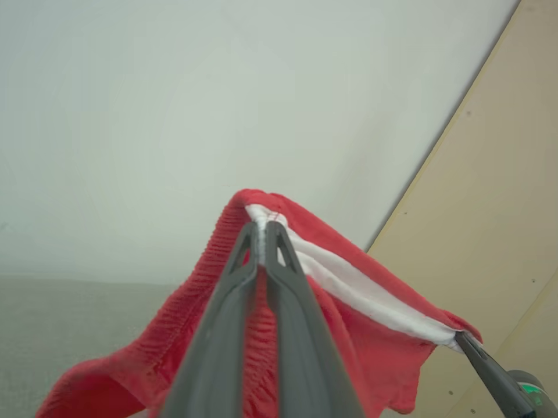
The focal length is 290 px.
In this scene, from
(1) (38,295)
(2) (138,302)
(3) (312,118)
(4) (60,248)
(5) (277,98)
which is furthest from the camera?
(3) (312,118)

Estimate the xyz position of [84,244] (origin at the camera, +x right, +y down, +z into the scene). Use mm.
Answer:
(-350, 63, 472)

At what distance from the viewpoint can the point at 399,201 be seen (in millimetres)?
1222

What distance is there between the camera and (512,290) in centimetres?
84.4

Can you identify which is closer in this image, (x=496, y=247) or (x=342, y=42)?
(x=342, y=42)

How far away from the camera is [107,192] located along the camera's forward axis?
0.470 meters

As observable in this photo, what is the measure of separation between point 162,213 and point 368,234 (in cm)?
89.4

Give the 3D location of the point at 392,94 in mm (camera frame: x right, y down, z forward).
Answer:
(338, -339, 861)

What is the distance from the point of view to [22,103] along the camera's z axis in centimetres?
35.4

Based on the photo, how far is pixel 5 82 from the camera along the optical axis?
33.4 cm

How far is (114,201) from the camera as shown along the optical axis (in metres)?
0.483

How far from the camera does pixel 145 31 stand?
42.6cm

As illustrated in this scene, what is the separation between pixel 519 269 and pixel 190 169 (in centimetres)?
96.3

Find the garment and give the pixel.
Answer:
(350, 289)

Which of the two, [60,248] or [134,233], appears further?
[134,233]

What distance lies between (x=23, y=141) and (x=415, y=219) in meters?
1.093

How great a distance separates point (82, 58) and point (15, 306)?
345 mm

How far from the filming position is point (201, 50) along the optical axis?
0.496m
